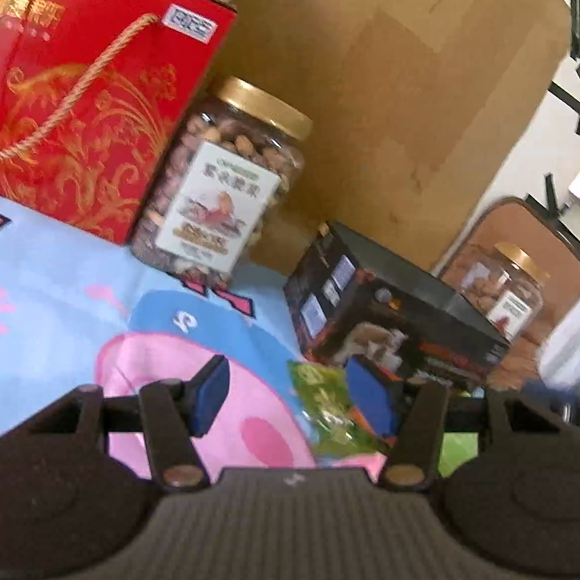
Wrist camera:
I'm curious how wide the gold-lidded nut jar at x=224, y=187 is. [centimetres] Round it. 8cm
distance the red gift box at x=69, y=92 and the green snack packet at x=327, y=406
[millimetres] 275mm
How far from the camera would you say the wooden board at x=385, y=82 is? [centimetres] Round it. 36cm
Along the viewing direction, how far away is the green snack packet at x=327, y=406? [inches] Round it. 9in
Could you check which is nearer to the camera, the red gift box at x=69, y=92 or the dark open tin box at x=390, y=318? the red gift box
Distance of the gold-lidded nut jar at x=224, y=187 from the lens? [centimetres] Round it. 25cm
